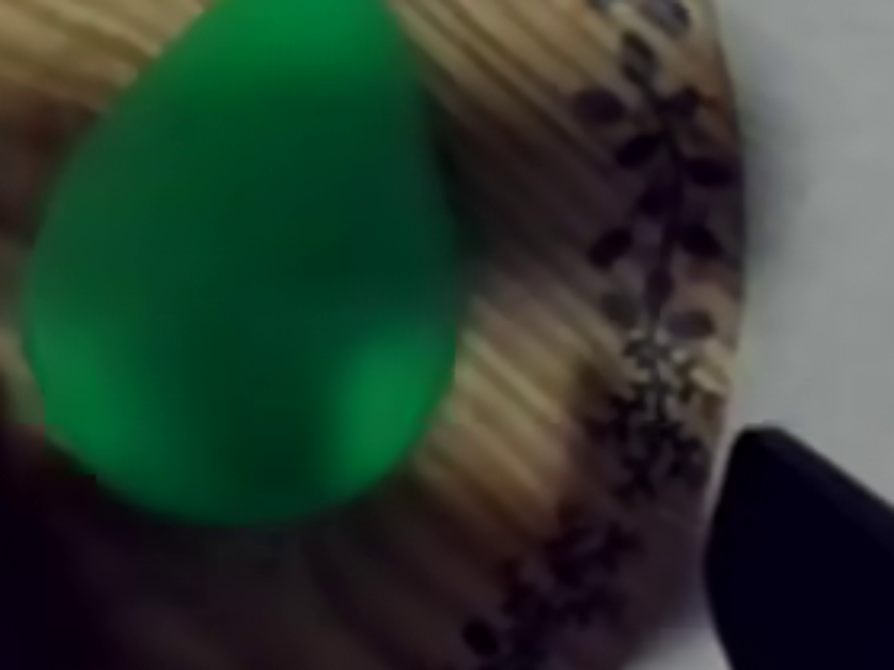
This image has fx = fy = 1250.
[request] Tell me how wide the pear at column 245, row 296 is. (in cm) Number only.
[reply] 6.1
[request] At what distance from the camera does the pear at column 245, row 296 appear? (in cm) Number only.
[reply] 16.6
